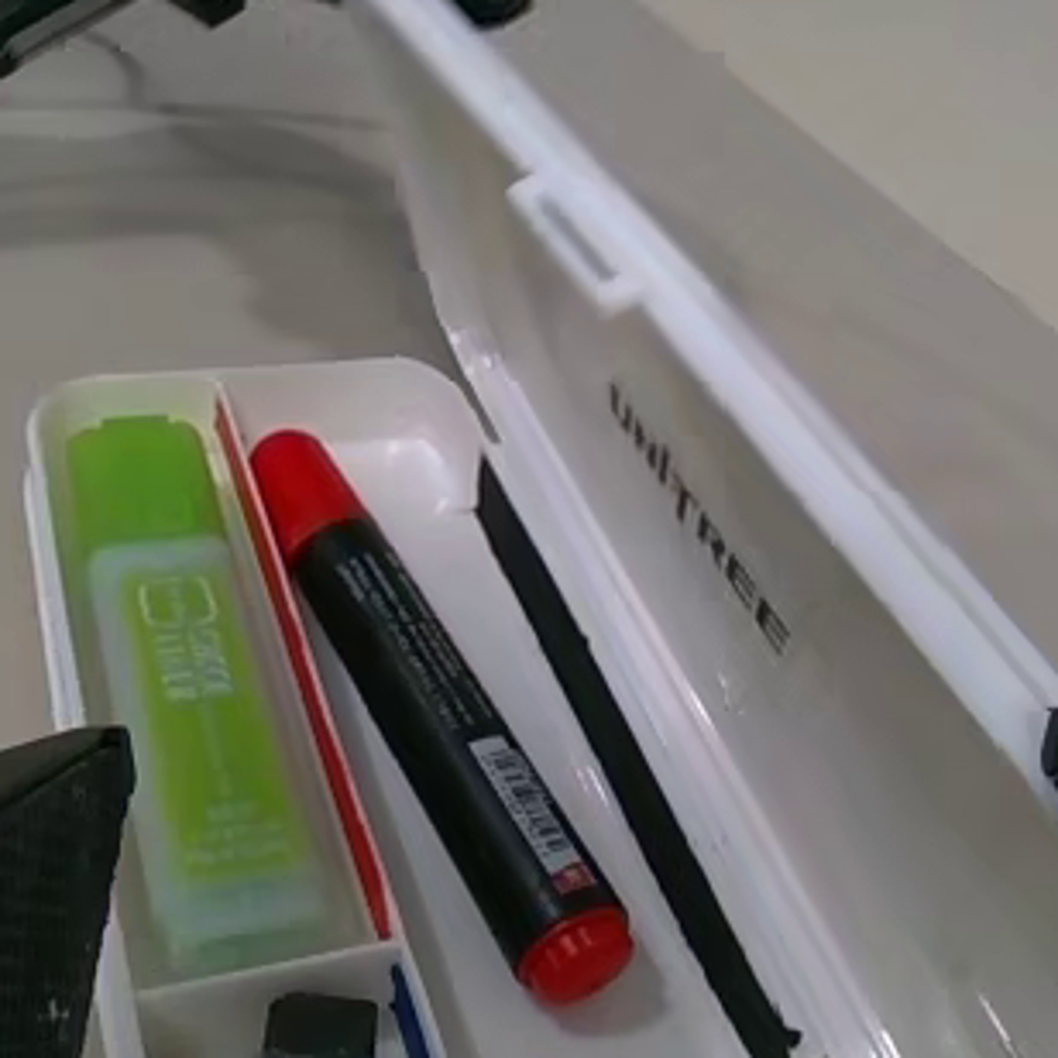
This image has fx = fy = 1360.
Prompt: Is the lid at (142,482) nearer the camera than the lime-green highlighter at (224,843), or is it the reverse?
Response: The lime-green highlighter.

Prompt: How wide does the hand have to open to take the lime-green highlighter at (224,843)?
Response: 2.3 centimetres.

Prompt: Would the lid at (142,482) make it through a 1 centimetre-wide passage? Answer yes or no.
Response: No.

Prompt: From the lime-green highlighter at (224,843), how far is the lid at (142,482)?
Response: 8.0 centimetres.

